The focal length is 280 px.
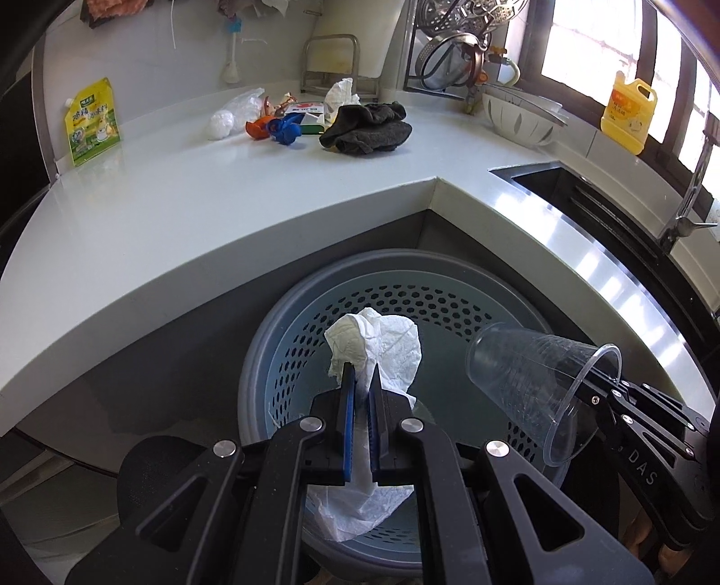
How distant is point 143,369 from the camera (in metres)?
0.15

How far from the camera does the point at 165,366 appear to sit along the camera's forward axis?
6.50 inches

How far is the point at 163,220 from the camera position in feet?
0.51

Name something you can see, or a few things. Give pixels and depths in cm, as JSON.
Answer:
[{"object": "white counter", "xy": [180, 216], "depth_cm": 16.0}]

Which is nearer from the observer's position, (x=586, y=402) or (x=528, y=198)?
(x=586, y=402)

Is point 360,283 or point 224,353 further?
point 360,283

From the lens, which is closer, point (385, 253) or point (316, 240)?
point (316, 240)

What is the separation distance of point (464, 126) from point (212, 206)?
525mm

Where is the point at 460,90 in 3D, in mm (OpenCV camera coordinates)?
(266, -561, 538)

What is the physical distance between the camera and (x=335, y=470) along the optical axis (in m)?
0.07

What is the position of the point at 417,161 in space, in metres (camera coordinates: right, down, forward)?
(0.059, -0.144, 0.255)

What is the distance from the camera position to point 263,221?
0.16 m

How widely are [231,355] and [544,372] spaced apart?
0.23 metres

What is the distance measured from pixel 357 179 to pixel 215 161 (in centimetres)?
15.1

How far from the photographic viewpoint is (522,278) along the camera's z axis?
220 millimetres

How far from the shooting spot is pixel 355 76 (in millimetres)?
434

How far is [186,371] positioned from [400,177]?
24.1cm

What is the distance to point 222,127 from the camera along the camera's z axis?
260 mm
